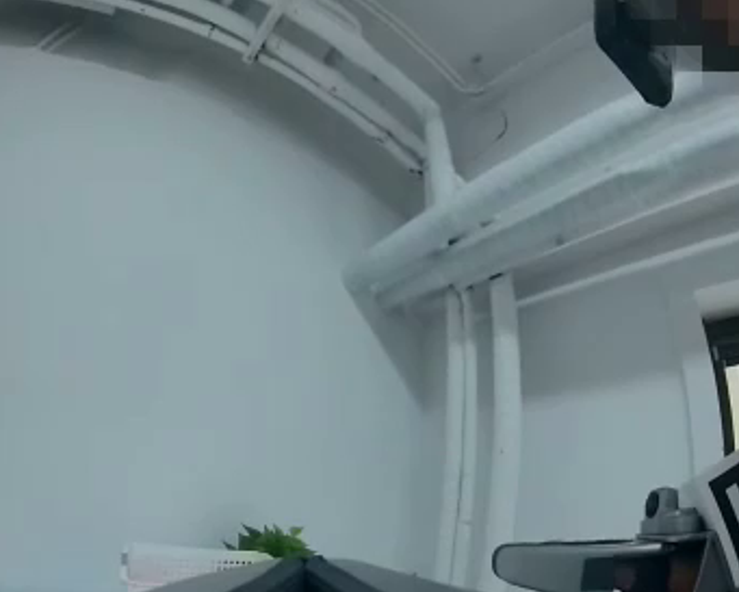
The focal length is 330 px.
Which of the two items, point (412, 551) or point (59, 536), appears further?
point (412, 551)

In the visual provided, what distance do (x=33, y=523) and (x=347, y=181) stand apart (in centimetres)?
194.0

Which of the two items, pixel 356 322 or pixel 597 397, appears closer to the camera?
pixel 597 397

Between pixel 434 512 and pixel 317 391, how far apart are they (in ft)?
2.625

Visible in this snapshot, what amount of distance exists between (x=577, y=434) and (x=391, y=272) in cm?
91.3

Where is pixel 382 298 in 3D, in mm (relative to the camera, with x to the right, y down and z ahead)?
(61, 9, 1563)

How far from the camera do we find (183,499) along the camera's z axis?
0.686 m

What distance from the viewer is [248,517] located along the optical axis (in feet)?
2.590

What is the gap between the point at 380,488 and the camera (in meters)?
1.189

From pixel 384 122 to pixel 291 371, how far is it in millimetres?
1250

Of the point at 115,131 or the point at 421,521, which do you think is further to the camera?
the point at 421,521

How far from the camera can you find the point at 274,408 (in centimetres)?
101.0

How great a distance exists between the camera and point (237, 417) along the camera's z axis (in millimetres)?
908

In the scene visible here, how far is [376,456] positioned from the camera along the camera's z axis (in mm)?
1236

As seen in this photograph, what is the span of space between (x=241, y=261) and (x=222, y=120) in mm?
740

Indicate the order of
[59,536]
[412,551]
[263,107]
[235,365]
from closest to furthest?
1. [59,536]
2. [235,365]
3. [412,551]
4. [263,107]

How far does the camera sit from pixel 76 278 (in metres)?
0.735

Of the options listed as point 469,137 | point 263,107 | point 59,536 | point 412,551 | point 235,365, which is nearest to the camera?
point 59,536

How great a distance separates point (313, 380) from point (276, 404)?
18.5 cm

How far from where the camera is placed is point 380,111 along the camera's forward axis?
155.6 centimetres

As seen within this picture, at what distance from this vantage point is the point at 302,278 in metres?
1.319

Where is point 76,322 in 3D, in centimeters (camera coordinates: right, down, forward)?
(-79.5, 1.8, 69.0)

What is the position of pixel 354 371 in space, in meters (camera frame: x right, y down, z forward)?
(-0.057, 0.307, 1.321)
